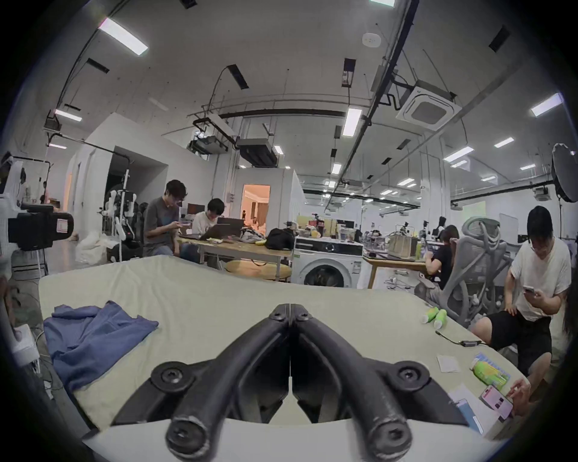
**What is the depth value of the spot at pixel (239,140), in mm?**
4976

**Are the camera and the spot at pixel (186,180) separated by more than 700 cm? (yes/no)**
No.

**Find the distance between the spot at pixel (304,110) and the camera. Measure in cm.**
343.6

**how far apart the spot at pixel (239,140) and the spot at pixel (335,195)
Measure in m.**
5.168

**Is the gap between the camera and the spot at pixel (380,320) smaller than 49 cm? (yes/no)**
No.

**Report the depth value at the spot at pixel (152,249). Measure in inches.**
53.0

